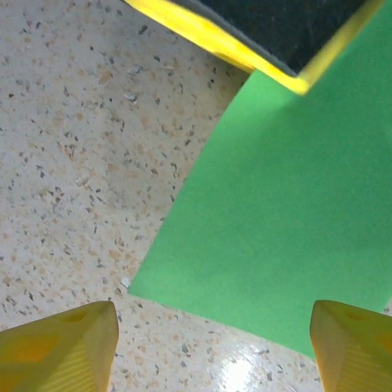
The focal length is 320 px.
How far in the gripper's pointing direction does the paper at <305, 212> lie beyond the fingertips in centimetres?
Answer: 3.5
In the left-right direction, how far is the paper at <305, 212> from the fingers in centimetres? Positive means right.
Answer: 3.4
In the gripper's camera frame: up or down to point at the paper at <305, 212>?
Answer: up
